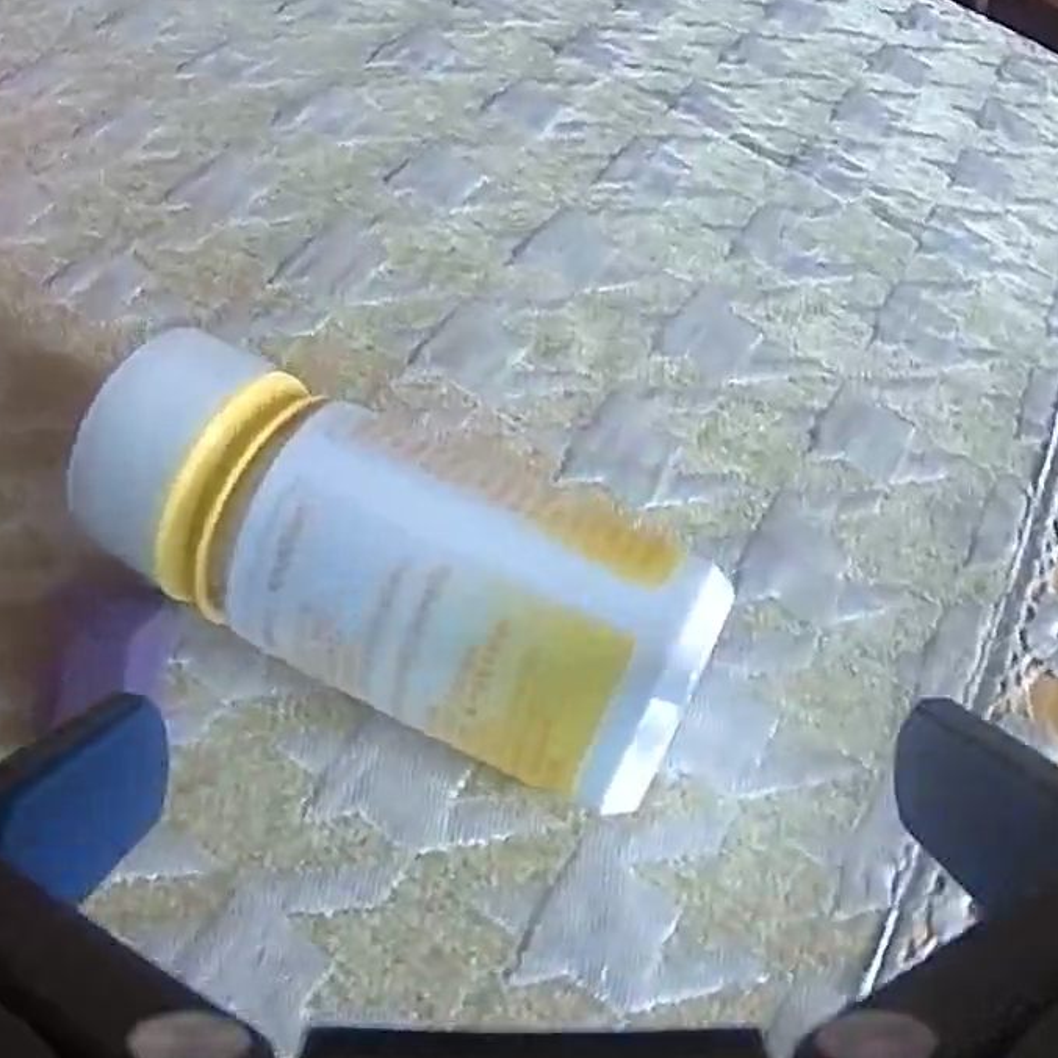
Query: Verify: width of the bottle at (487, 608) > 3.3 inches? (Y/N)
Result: N
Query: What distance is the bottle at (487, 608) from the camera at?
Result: 0.171 meters.
